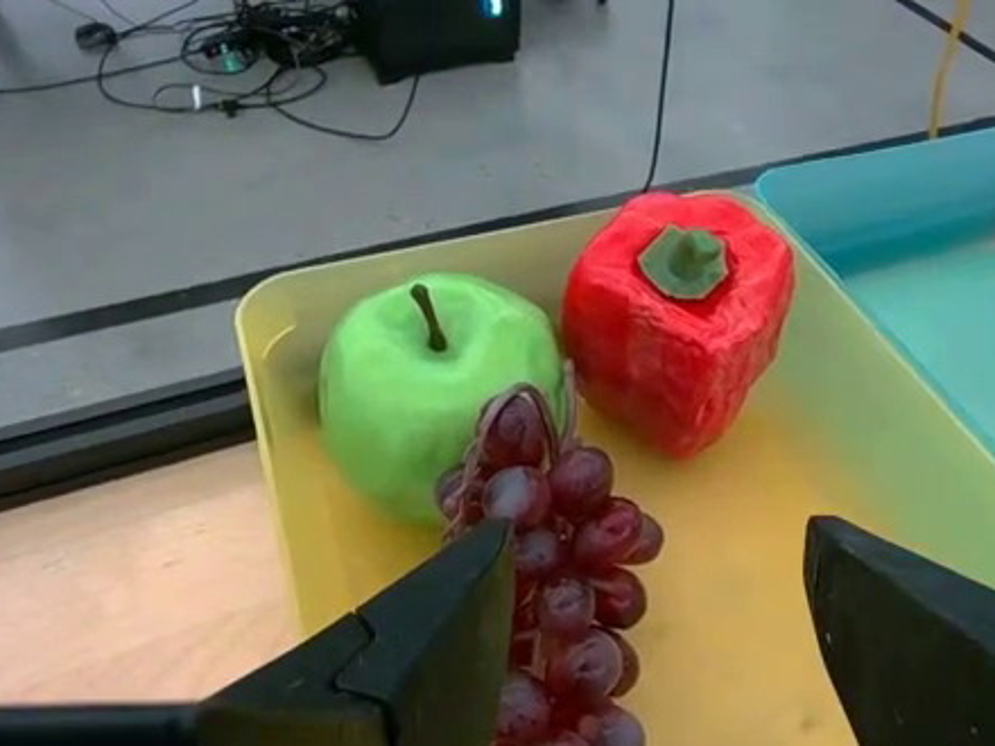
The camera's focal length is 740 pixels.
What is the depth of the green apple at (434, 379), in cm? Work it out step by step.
True span ≈ 7.1 cm
Edge pixels: (340, 466), (522, 299)
Apparent span = √((522 - 340)² + (466 - 299)²) = 247 px
Depth = focal length × true span / apparent span = 740 × 7.1 / 247 = 21.3 cm
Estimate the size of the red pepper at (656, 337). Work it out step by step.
True span ≈ 8.3 cm
Edge pixels: (606, 416), (740, 207)
Apparent span = √((740 - 606)² + (416 - 207)²) = 248 px
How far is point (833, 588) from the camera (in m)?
0.094
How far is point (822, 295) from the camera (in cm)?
24.5
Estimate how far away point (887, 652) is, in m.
0.082
